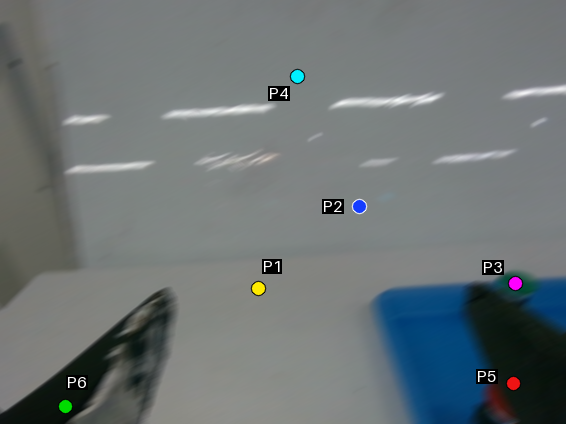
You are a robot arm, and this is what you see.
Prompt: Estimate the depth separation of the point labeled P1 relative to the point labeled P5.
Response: 18.3 in

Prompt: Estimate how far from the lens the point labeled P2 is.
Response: 24.8 in

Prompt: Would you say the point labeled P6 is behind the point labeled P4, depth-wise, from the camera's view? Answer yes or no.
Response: no

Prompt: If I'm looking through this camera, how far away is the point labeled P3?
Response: 15.8 in

